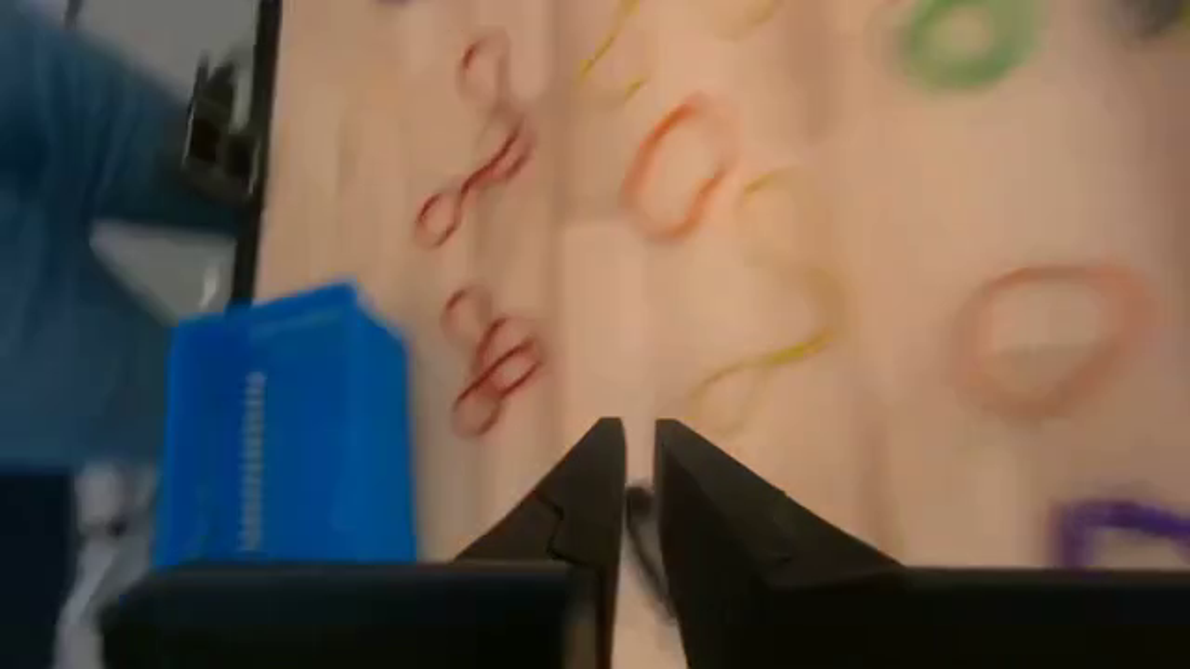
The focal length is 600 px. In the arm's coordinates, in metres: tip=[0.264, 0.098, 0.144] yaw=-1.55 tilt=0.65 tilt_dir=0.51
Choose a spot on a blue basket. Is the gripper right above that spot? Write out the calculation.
Blue basket: at (287, 480)
Spot straight below the gripper: (741, 452)
Offset right in the picture ≈ -0.243 m
Offset up in the picture ≈ -0.015 m
Picture right, in the arm's axes = (cos(yaw), sin(yaw)) = (cos(-1.55), sin(-1.55)) = (0.021, -1.000)
Picture up, in the arm's axes = (-sin(yaw), cos(yaw)) = (1.000, 0.021)
Move = offset right × picture right + offset up × picture up = -0.243 × (0.021, -1.000) + (-0.015) × (1.000, 0.021) = (-0.020, 0.243) m
Goal = tip + move = (0.264, 0.098) + (-0.020, 0.243) = (0.244, 0.341) m
Length of the move = √((-0.020)² + 0.243²) = 0.244 m
Lined up (within 0.02 m)? 0.244 ≥ 0.02, so no
